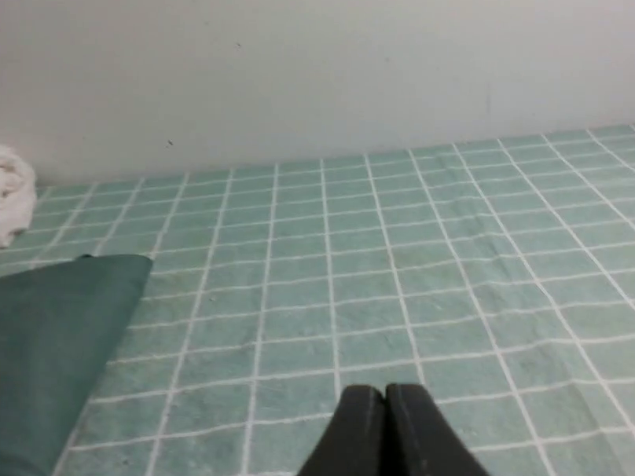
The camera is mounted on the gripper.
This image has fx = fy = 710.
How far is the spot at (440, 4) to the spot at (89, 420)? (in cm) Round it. Roughly 50 cm
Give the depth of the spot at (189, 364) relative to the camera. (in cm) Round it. Roughly 44 cm
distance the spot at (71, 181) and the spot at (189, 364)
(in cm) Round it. Roughly 42 cm
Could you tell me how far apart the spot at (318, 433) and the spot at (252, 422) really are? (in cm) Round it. Roughly 4 cm
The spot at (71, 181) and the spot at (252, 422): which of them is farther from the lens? The spot at (71, 181)
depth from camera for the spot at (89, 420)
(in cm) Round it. Roughly 40 cm
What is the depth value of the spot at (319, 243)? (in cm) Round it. Roughly 58 cm
